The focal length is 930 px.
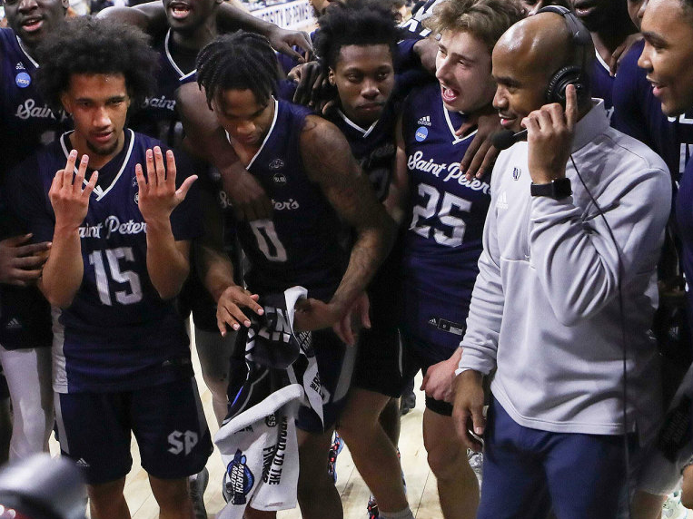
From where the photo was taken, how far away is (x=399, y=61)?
3.03 meters

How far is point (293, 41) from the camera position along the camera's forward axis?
370 cm

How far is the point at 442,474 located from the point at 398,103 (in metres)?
1.21

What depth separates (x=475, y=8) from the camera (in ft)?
8.76

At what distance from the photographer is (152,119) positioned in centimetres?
333

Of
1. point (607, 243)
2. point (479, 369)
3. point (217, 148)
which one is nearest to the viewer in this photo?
point (607, 243)

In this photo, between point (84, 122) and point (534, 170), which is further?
point (84, 122)

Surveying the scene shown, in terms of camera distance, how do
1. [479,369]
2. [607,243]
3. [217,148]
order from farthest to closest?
[217,148] > [479,369] > [607,243]

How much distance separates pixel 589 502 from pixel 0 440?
199 cm

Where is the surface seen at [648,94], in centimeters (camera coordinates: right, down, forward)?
(77, -42, 238)

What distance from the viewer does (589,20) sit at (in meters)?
2.92

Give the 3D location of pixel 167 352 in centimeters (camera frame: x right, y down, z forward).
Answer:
(-54, 28, 282)

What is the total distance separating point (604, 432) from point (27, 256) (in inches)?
69.1

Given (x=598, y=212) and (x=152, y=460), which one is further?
(x=152, y=460)

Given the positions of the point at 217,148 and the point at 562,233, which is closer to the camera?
the point at 562,233

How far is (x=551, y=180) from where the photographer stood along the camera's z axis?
2.03 metres

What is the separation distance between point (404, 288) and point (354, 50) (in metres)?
0.76

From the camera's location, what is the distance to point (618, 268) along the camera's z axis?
204 centimetres

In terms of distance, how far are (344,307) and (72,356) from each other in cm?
83

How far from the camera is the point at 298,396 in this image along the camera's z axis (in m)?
2.79

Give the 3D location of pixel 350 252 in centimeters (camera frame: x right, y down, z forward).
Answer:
(1, -2, 301)

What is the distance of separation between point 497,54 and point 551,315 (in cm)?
62

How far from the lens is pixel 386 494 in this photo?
316 centimetres
